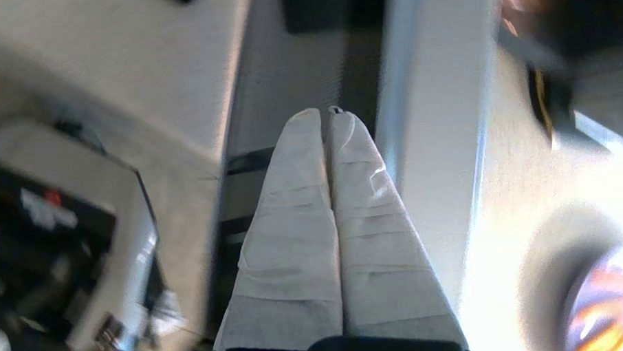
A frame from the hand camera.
nearer the camera, the point at (78, 84) or the point at (606, 169): the point at (78, 84)
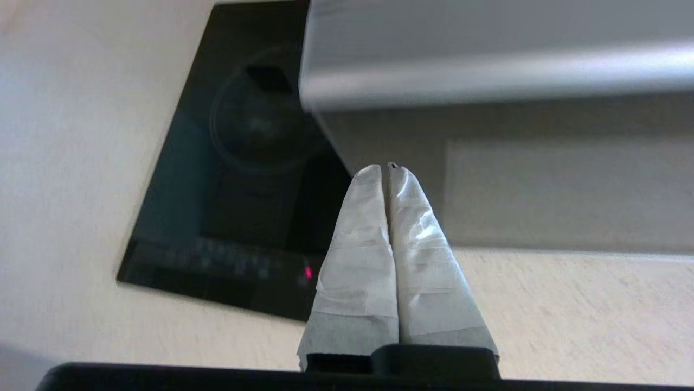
nearer the camera, the point at (38, 320) or the small red light lit seen at (308, 273): the small red light lit seen at (308, 273)
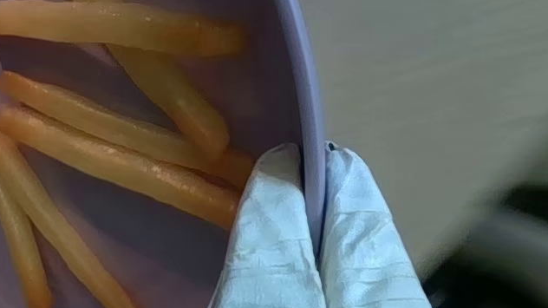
nearer the camera, the fries seen at (103, 140) or the point at (418, 161): the fries seen at (103, 140)
